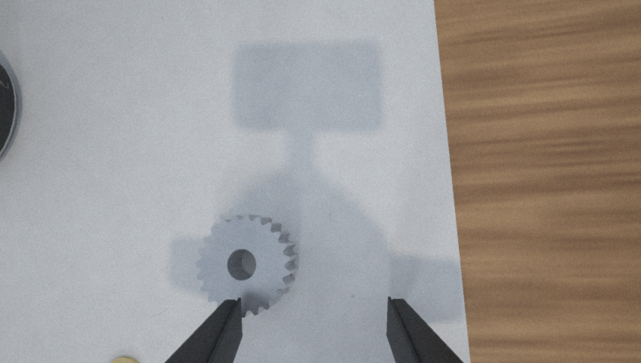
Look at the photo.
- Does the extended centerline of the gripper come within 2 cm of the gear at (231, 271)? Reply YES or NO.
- NO
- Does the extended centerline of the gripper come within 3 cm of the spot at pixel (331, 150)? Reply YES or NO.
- NO
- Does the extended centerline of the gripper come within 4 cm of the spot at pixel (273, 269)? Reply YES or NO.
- YES
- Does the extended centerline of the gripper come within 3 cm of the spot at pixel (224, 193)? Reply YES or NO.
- NO
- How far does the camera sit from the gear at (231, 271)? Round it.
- 14 cm
